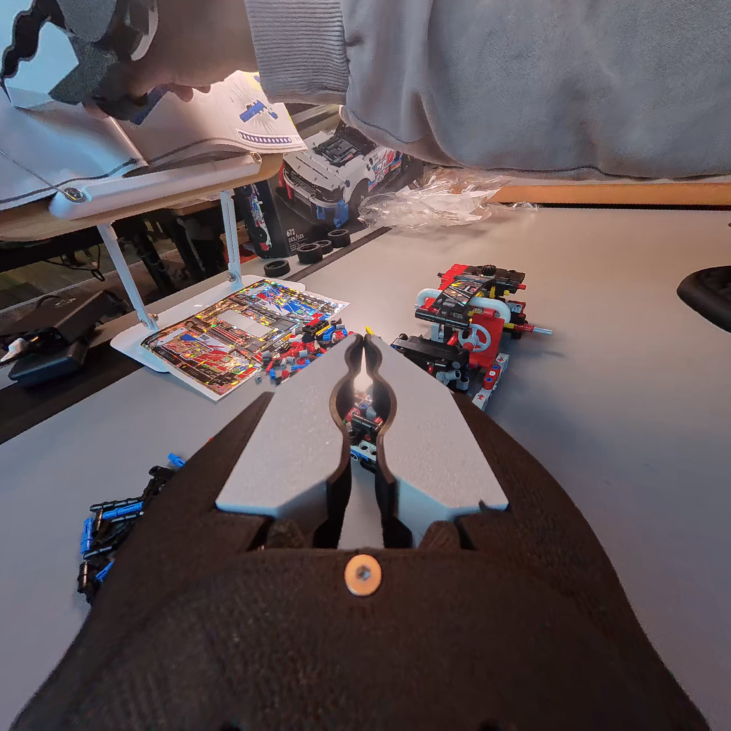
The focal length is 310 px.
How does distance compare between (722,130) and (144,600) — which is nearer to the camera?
(144,600)

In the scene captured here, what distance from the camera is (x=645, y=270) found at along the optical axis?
0.371 meters

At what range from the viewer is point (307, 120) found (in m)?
0.502

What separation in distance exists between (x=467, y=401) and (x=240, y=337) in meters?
0.323

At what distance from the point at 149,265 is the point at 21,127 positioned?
191.1 cm

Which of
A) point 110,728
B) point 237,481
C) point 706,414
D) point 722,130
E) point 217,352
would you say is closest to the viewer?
point 110,728

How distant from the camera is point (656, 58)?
15.4 centimetres

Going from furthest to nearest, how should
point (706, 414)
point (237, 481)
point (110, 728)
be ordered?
point (706, 414), point (237, 481), point (110, 728)

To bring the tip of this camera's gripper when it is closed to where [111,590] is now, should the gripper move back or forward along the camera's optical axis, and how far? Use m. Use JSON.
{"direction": "back", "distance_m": 0.101}

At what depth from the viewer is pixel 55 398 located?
1.038ft

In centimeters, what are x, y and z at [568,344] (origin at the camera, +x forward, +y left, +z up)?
(28.0, -18.6, 1.9)

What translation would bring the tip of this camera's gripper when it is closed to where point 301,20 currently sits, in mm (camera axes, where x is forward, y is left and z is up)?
(29, 38, 190)

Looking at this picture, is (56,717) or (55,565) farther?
(55,565)

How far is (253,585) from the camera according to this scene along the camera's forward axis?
4.9 cm

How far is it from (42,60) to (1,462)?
29.5 cm

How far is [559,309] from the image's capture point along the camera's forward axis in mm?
329

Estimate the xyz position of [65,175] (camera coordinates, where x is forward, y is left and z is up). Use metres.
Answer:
(0.237, 0.232, 0.147)

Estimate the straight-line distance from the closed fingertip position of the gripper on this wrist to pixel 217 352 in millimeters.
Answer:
250

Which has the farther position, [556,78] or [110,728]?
[556,78]

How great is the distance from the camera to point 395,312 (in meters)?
0.367

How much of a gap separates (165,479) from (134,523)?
2.9 cm

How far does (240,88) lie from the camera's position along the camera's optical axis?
1.187ft

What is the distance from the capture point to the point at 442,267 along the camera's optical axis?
0.455m

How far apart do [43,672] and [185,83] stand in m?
0.349

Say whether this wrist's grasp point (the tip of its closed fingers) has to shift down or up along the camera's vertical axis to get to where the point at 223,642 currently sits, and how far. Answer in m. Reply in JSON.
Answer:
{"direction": "down", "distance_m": 0.053}

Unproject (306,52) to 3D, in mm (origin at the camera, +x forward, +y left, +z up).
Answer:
(192, 37, 196)

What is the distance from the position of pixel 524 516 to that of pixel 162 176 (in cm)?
36.9
